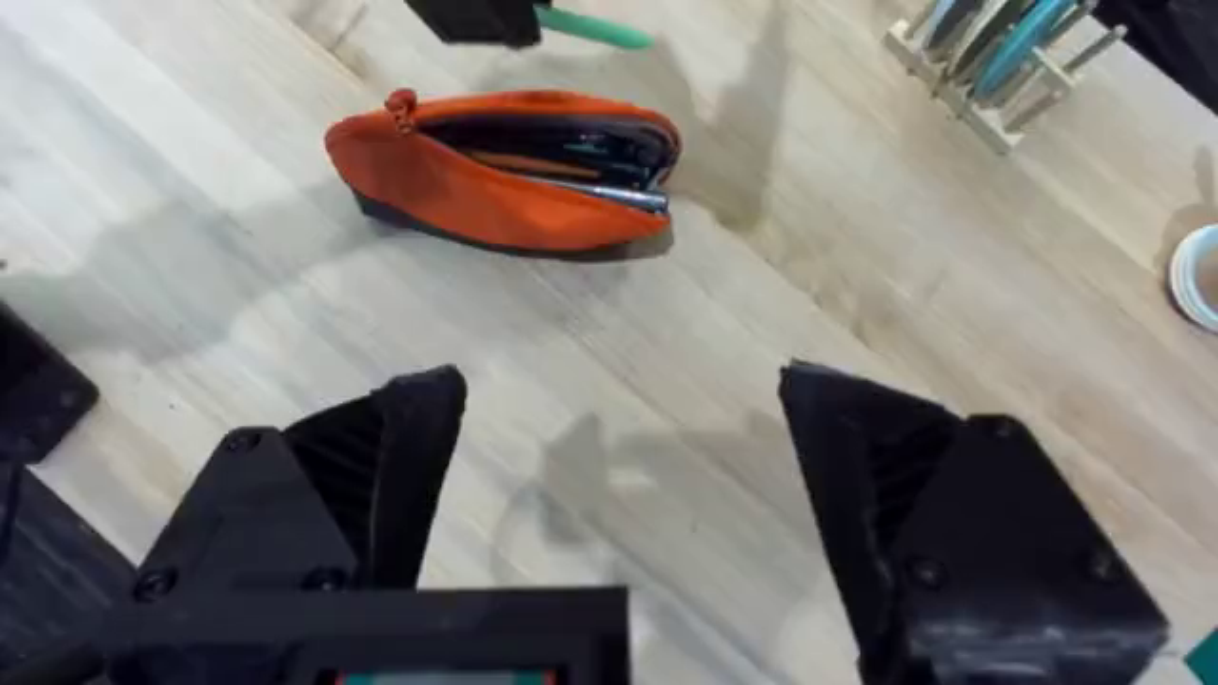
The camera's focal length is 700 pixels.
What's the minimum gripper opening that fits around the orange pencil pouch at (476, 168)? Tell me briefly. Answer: Best guess: 9.9 centimetres.
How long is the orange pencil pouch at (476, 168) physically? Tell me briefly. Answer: It comes to about 22.0 centimetres.
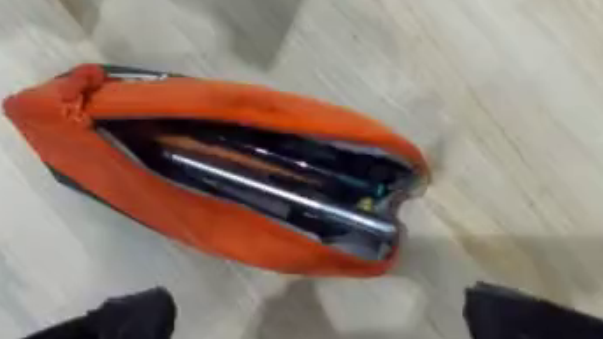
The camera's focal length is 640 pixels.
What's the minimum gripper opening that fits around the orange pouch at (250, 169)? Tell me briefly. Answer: Best guess: 8.6 centimetres.
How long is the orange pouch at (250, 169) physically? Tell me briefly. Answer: It comes to about 21.9 centimetres.
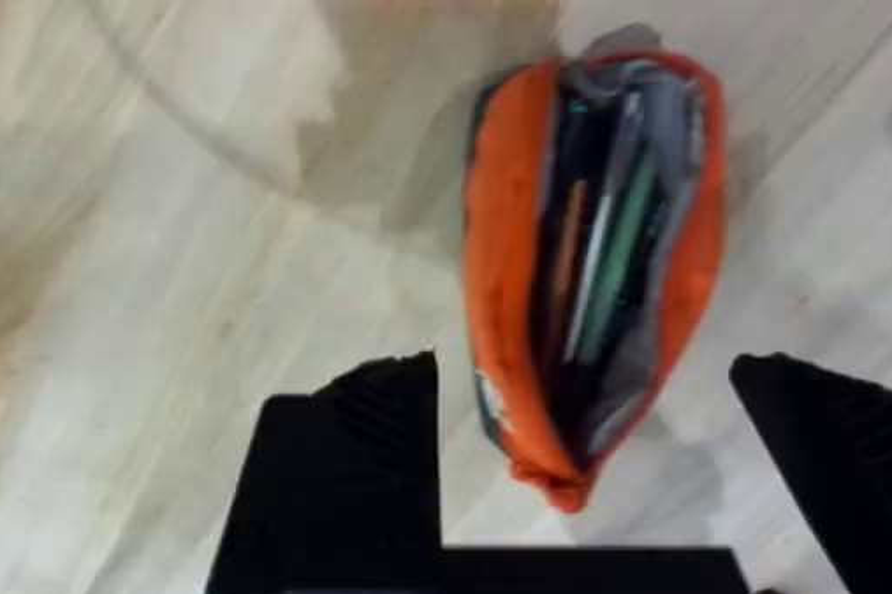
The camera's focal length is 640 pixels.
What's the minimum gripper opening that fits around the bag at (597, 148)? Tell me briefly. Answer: Best guess: 10.5 centimetres.
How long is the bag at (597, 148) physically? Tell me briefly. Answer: It comes to about 19.6 centimetres.
